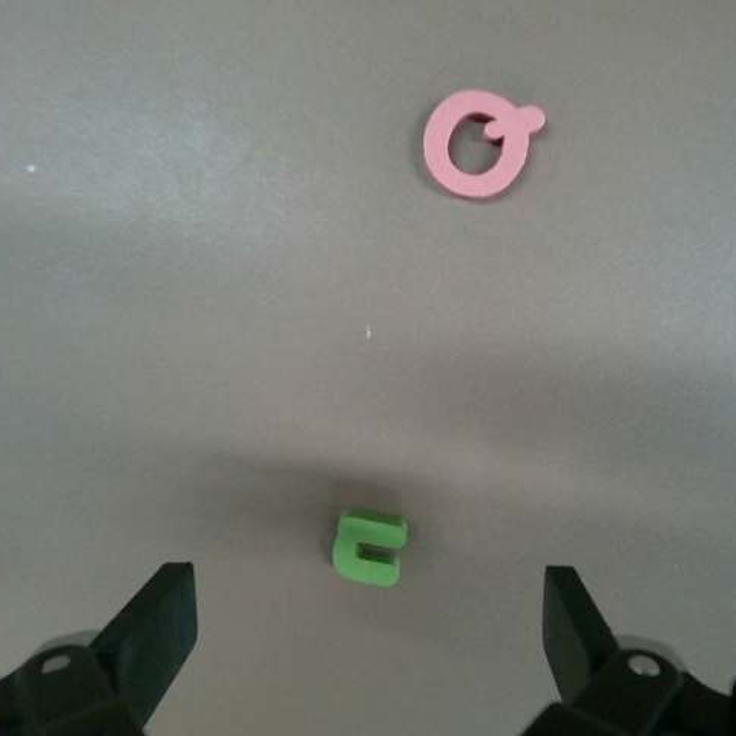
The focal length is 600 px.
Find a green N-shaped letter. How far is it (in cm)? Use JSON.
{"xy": [362, 529], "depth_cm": 20.7}
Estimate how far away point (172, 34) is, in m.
0.19
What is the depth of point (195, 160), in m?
0.20
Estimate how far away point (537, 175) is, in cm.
19.5
